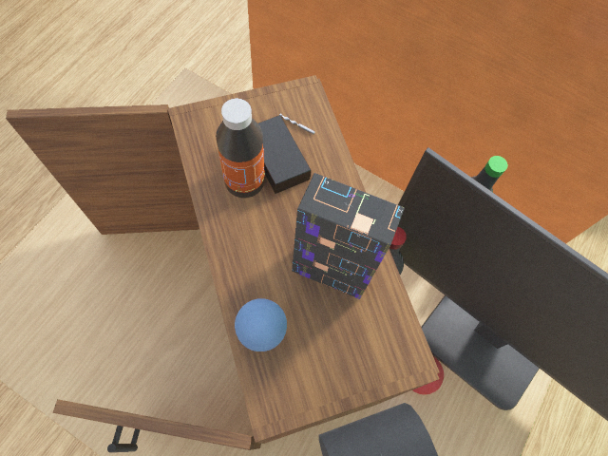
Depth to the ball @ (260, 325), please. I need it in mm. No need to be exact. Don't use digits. five hundred twenty-four millimetres
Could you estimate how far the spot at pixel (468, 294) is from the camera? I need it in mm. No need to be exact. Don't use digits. eight hundred eighty millimetres
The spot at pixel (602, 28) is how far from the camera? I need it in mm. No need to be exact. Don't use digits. eight hundred eighty millimetres
